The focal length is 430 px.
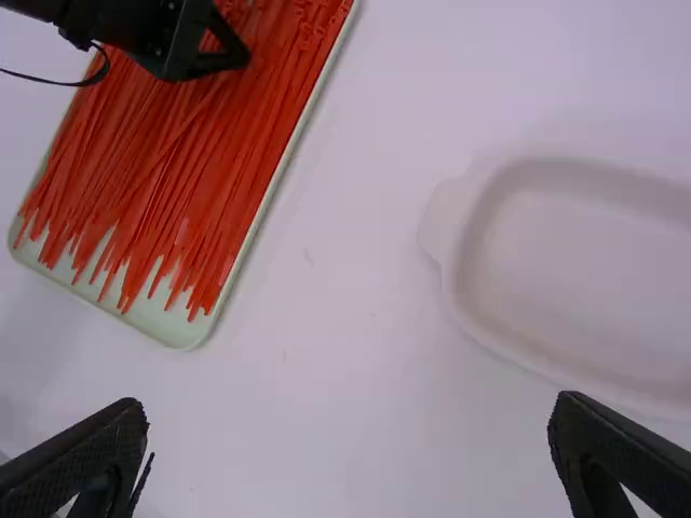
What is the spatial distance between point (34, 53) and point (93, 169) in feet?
0.618

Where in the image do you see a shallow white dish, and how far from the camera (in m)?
[561, 271], 0.300 m

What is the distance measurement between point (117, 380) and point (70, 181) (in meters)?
0.210

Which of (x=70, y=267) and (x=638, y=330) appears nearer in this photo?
(x=638, y=330)

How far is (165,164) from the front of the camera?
400mm

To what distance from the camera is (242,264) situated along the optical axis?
36.8 centimetres

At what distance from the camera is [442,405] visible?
30.7cm

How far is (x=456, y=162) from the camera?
0.335 m

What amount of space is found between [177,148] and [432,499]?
36.8 centimetres

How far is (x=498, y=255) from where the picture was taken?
12.32 inches

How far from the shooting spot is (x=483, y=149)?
0.331 m

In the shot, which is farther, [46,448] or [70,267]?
[70,267]

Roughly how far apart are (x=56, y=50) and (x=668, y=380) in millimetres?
653

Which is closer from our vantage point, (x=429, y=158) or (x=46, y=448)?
(x=46, y=448)

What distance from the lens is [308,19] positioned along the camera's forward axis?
0.383 metres

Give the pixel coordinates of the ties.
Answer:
(174,174)

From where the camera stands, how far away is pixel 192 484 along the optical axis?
1.135 ft

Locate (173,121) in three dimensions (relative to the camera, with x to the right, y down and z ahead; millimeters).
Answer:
(-167, -137, 404)

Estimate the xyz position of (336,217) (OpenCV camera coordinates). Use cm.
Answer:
(-0.9, -3.9, 35.4)
